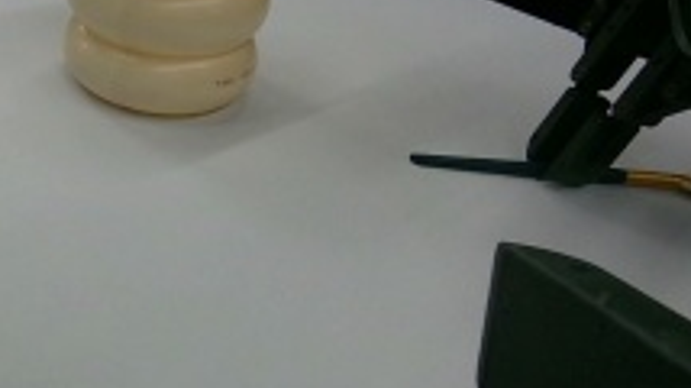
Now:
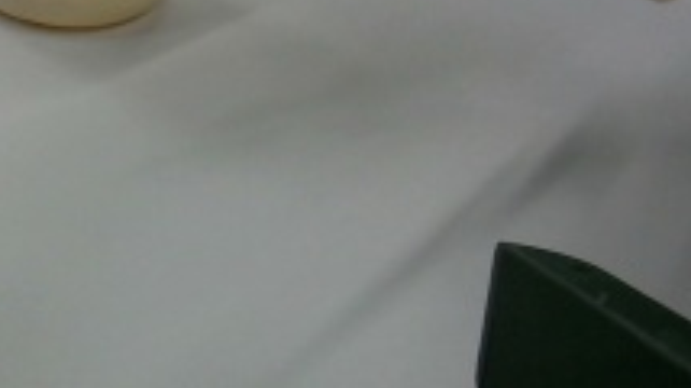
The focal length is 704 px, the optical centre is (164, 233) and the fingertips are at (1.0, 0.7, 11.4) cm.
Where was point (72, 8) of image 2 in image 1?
[164, 97]
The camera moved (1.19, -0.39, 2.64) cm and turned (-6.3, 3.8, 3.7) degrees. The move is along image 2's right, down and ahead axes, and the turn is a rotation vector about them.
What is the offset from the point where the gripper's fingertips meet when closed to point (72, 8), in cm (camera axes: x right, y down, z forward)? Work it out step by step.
Same point in image 1: (164, 97)
Lens distortion: small
With the camera's turn undone = (164, 97) rotated by (6.3, -3.8, -3.7) degrees = (105, 16)
Shift in x = 105 - 72 = 33 px
Pixels from centre = 105 - 164 = -59 px
Depth = (focal length × move right - pixels from centre × move ahead) / shift = (704 × 1.19 - (-59) × 2.64) / 33 = (837.76 - (-155.76)) / 33 = 993.52 / 33 = 30.1 cm
Right of the camera = (x - centre x) × depth / focal length = (72 - 164) × 30.1 / 704 = -3.9 cm
Down from the camera = (y - centre y) × depth / focal length = (8 - 233) × 30.1 / 704 = -9.6 cm
Offset = (right, down, depth) - fingertips = (-3.9, -9.6, 30.1) - (1.0, 0.7, 11.4) = (-4.9, -10.3, 18.7) cm
Is that point where the fingertips would close? no
